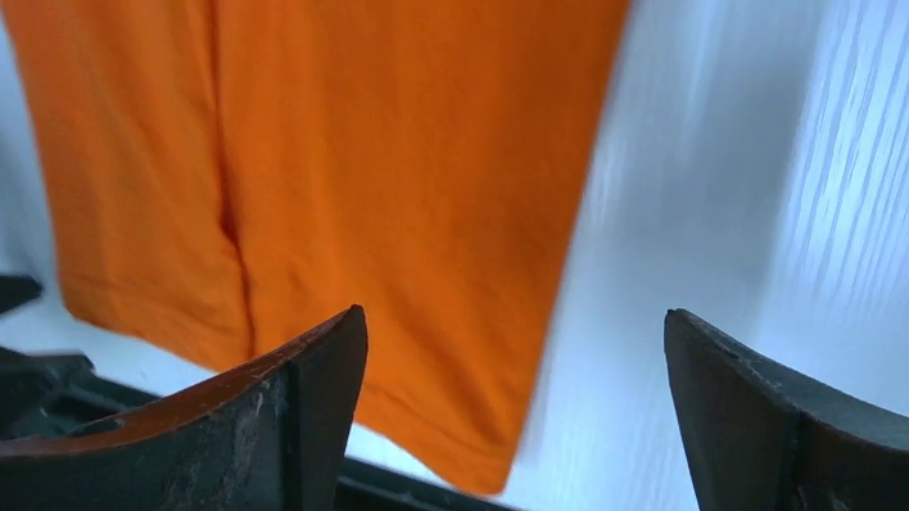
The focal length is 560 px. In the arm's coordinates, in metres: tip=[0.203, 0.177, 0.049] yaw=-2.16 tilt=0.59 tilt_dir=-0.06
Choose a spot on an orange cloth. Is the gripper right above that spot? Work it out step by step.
Orange cloth: pixel (315, 93)
Spot straight below the gripper: (552, 265)
Gap right in the picture ≈ -0.082 m
Gap up in the picture ≈ 0.052 m
Picture right, in the arm's axes = (cos(yaw), sin(yaw)) = (cos(-2.16), sin(-2.16)) = (-0.556, -0.831)
Picture up, in the arm's axes = (-sin(yaw), cos(yaw)) = (0.831, -0.556)
Move = gap right * picture right + gap up * picture up = -0.082 * (-0.556, -0.831) + 0.052 * (0.831, -0.556) = (0.089, 0.039) m
Target = tip + move = (0.203, 0.177) + (0.089, 0.039) = (0.292, 0.216) m
Distance to move = sqrt(0.089^2 + 0.039^2) = 0.097 m
Lined up (within 0.02 m)? 0.097 >= 0.02, so no
